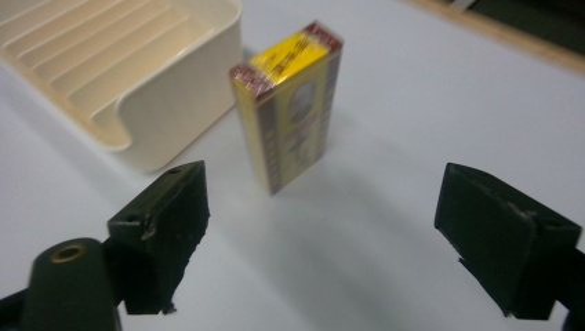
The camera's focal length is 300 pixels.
Input: In this picture, how far from the camera is pixel (406, 57) in centimetres? Number only.
Output: 33.1
Input: Estimate the camera's range to pixel (422, 113). [centimetres] Number only.
Output: 29.2
Input: Pixel (422, 113) is how far from pixel (549, 130) in centimetres? Number only.
Output: 11.8
Input: How far back from the lens is pixel (407, 243) in centimetres? Number only.
Output: 22.9
Input: Please give distance of pixel (558, 145) from pixel (406, 57). [centimetres] Number only.
Output: 16.6
Input: Is pixel (558, 145) at a shallower depth than pixel (308, 91)? Return a boolean.
Output: False
Input: Is pixel (549, 130) more than 60 centimeters from where the picture was taken? Return a boolean.
Output: False
Input: Please report the distance between the lens and pixel (410, 133). [centimetres] Number only.
Output: 28.0
